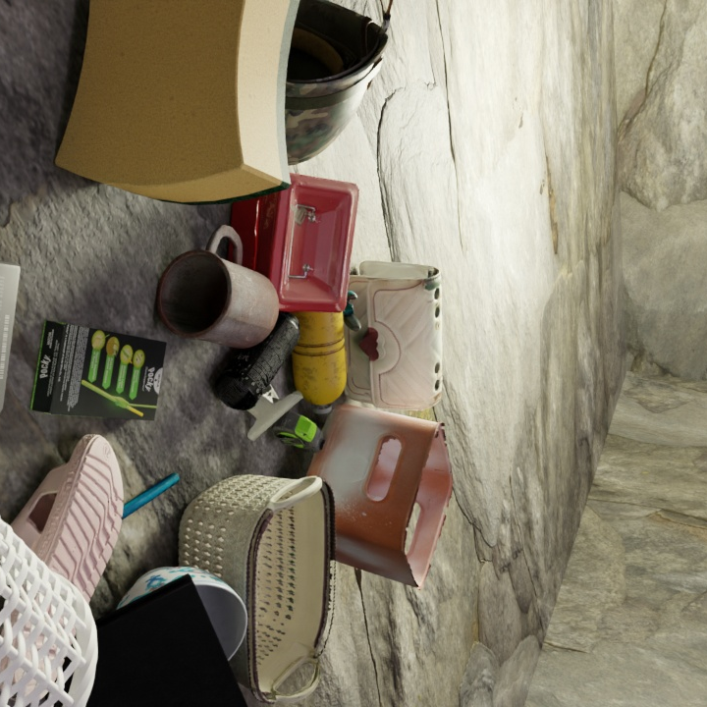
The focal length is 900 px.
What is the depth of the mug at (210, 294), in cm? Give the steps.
Edges: (185, 252), (250, 347)
Physical span ≈ 12.1 cm
Span in pixels = √((250 - 185)² + (347 - 252)²) = 115 px
Depth = focal length × physical span / span in pixels = 900 × 12.1 / 115 = 94.7 cm
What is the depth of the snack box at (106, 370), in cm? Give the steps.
Edges: (37, 363), (161, 383)
Physical span ≈ 11.9 cm
Span in pixels = √((161 - 37)² + (383 - 363)²) = 126 px
Depth = focal length × physical span / span in pixels = 900 × 11.9 / 126 = 85.0 cm
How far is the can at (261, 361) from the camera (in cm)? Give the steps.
Edges: (287, 313), (230, 407)
Physical span ≈ 12.9 cm
Span in pixels = √((287 - 230)² + (407 - 313)²) = 110 px
Depth = focal length × physical span / span in pixels = 900 × 12.9 / 110 = 105.5 cm
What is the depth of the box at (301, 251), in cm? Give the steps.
Edges: (293, 173), (293, 312)
Physical span ≈ 16.2 cm
Span in pixels = 312 - 173 = 139 px
Depth = focal length × physical span / span in pixels = 900 × 16.2 / 139 = 104.9 cm
